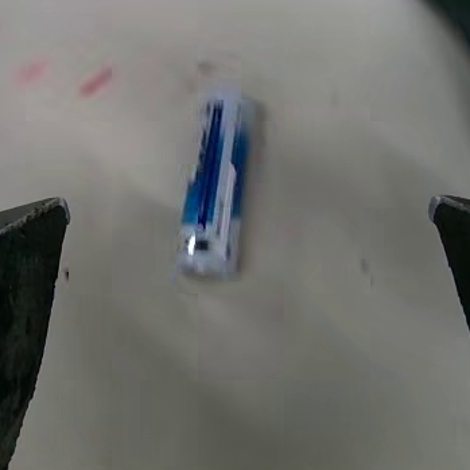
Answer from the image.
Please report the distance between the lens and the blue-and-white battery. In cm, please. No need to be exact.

12 centimeters.

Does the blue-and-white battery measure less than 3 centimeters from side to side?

Yes.

